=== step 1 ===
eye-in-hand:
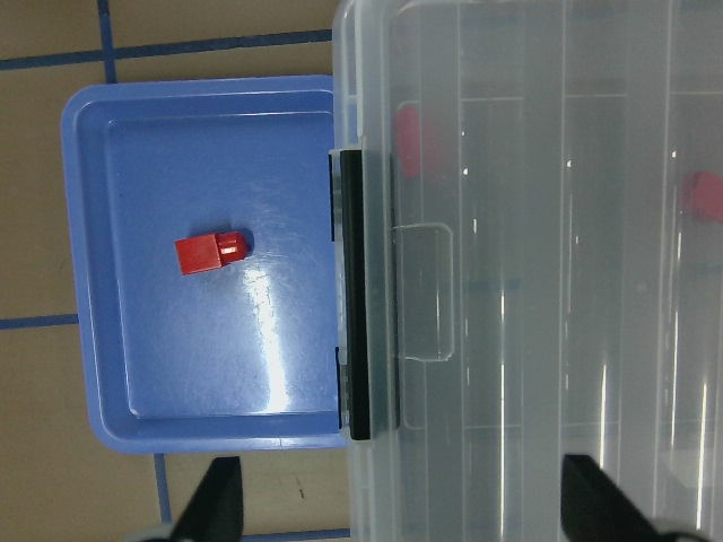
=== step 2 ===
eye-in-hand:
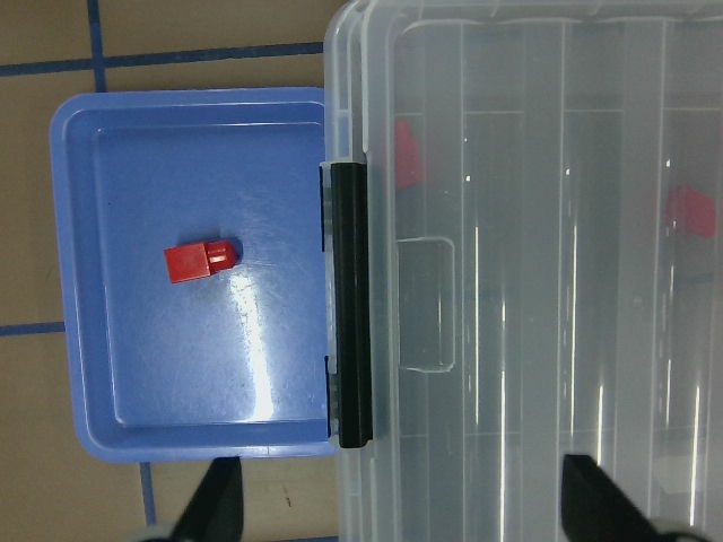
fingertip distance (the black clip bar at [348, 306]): 16.5 cm.
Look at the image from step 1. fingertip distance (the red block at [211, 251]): 33.9 cm.
